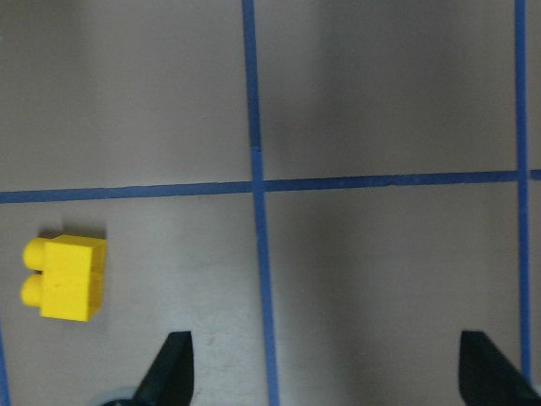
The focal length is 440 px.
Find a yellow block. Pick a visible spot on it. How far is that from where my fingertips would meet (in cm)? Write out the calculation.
Where the fingertips would meet: at (329, 338), depth ≈ 16.0 cm
Yellow block: at (66, 277), depth ≈ 35.1 cm
Forward = object depth − fingertip depth = 35.1 − 16.0 = 19.1 cm
Right of the fingertips ≈ -19.6 cm
Down from the fingertips ≈ 2.0 cm
Total distance = √(forward² + right² + down²) = √(19.1² + (-19.6)² + 2.0²) = 27.4 cm
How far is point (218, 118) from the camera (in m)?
0.370
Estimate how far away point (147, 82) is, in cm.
36.4
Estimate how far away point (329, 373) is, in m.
0.392
